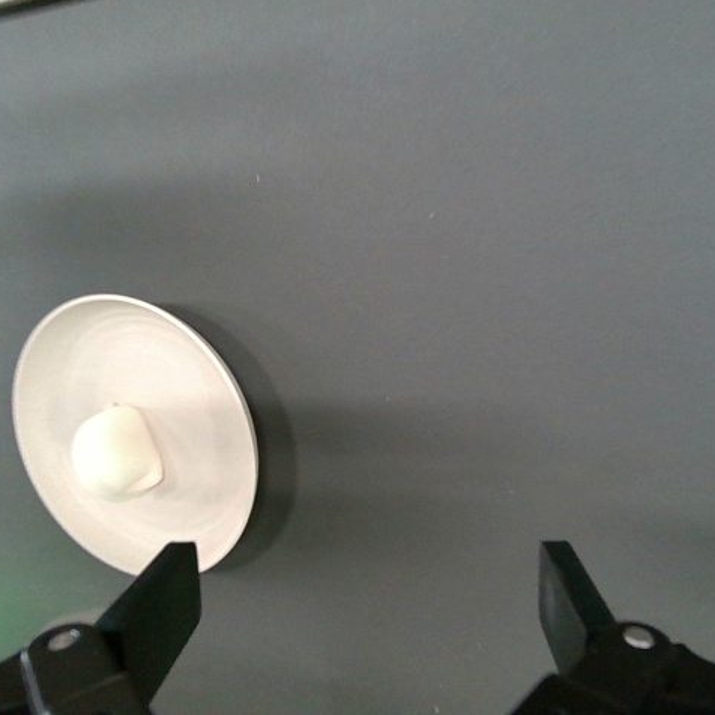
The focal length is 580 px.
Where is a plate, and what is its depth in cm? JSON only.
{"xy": [197, 443], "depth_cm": 39.2}
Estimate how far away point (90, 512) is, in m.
0.424
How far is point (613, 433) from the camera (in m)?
0.314
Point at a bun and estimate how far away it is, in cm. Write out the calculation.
Pixel: (113, 452)
Edge pixels: (96, 414), (130, 496)
Apparent size = √((130 − 96)² + (496 − 414)²) = 89 px
True size ≈ 5.8 cm
Distance = focal length × true size / apparent size = 580 × 5.8 / 89 = 37.8 cm
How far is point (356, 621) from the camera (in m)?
0.391
